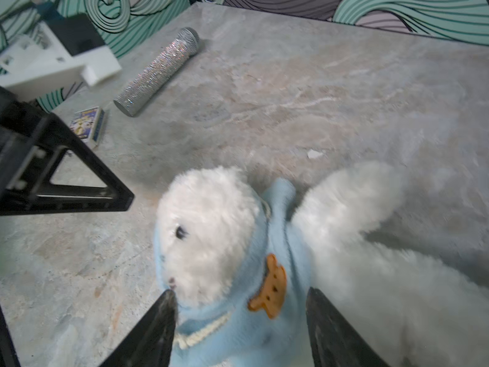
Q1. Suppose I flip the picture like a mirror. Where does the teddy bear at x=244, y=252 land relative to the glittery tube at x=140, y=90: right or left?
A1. left

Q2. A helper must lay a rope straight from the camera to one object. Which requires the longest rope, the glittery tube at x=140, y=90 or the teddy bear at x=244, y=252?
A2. the glittery tube

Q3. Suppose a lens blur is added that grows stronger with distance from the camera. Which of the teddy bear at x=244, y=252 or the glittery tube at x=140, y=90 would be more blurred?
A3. the glittery tube

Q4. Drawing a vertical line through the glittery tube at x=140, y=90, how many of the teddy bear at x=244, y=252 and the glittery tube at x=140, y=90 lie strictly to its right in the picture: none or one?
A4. one

